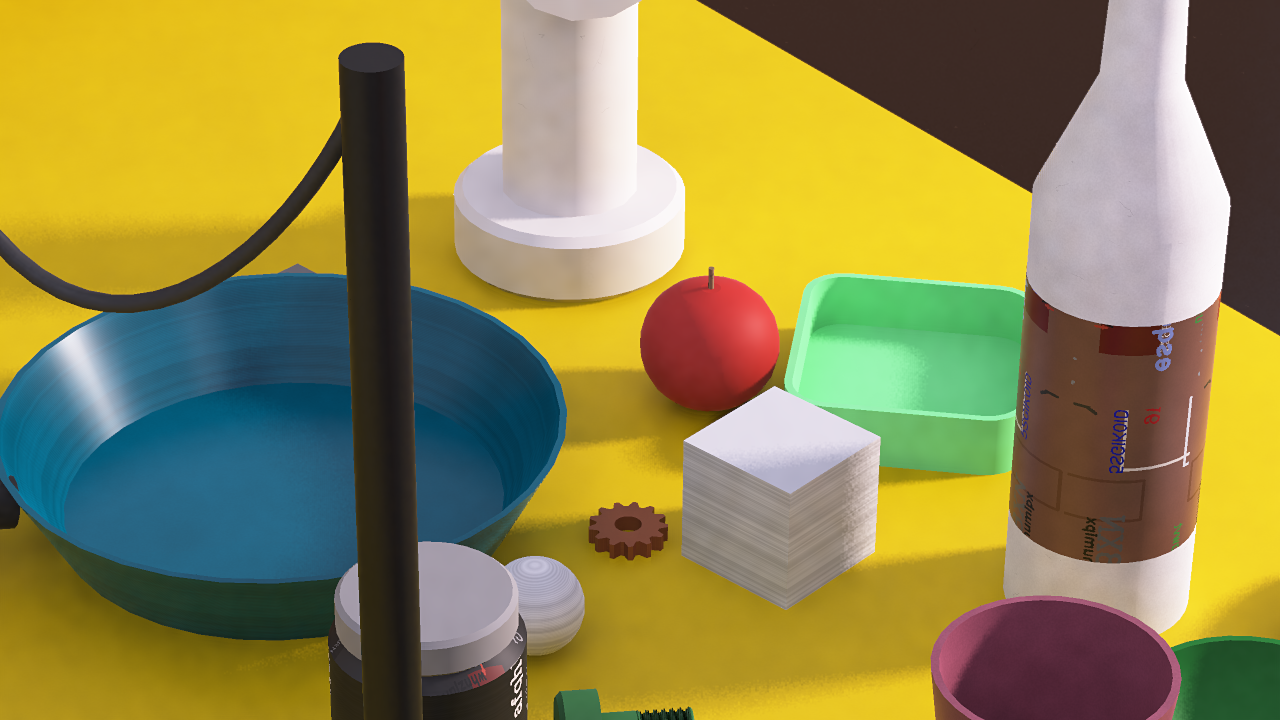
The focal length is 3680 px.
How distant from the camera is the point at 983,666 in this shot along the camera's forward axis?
52.27 inches

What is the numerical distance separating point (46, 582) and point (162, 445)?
0.343ft

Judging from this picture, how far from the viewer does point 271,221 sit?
1.14m

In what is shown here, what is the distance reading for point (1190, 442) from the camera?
144.6cm

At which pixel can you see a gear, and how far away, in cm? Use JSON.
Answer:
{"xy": [621, 541], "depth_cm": 153.0}

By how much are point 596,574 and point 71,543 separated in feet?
0.71

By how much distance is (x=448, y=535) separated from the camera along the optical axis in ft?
5.04

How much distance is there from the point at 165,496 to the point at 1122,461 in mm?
410

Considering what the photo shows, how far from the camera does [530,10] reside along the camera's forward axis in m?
1.66

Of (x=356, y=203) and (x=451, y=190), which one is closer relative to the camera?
(x=356, y=203)

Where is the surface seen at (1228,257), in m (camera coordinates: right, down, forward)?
(0.546, -0.095, 3.411)

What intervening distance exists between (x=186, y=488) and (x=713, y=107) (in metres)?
0.43

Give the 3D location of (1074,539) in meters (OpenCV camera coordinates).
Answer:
(0.173, 0.071, 1.459)

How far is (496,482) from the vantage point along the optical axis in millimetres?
1572

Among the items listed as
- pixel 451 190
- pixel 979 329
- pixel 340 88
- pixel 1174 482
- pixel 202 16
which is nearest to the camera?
pixel 340 88

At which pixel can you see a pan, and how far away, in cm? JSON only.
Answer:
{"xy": [260, 448], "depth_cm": 159.3}

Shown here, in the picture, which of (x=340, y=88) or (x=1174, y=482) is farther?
(x=1174, y=482)

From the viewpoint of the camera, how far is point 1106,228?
138.6 centimetres

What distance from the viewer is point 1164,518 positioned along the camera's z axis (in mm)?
1457
